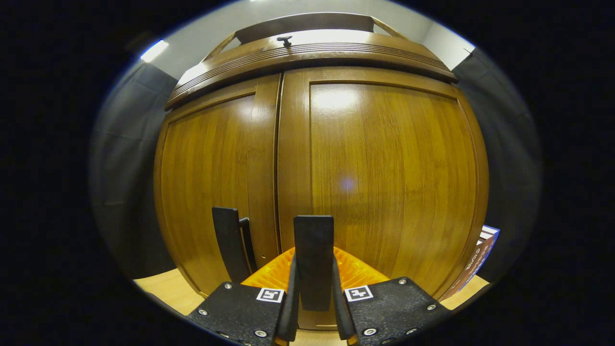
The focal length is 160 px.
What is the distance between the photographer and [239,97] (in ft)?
0.571

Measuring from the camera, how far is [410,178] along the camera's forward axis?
0.438ft

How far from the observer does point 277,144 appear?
0.158m

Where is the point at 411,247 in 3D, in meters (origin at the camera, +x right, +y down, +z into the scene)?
(0.116, 0.090, 0.128)

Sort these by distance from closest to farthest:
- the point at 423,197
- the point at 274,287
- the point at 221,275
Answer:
the point at 274,287, the point at 423,197, the point at 221,275

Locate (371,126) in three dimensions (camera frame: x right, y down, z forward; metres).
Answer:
(0.065, -0.059, 0.143)

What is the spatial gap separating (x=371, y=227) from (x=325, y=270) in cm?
6.7

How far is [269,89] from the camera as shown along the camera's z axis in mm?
167

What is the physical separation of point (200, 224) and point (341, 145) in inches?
8.85

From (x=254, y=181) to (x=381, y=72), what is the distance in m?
0.224

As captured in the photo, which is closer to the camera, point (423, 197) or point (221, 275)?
point (423, 197)

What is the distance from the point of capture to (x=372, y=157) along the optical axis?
0.466ft

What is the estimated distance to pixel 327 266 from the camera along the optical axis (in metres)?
0.105

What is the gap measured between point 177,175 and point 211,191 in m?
0.092

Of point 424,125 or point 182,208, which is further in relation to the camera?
point 182,208

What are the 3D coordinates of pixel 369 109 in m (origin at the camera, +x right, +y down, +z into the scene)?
(0.067, -0.083, 0.144)

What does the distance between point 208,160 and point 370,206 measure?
208mm

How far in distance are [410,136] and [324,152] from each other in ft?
0.320

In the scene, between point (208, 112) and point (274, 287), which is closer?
point (274, 287)

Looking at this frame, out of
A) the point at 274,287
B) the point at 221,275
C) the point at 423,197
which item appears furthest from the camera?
the point at 221,275

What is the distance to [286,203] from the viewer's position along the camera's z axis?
15.2cm

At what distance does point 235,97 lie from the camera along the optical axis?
0.574ft

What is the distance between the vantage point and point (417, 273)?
0.121m
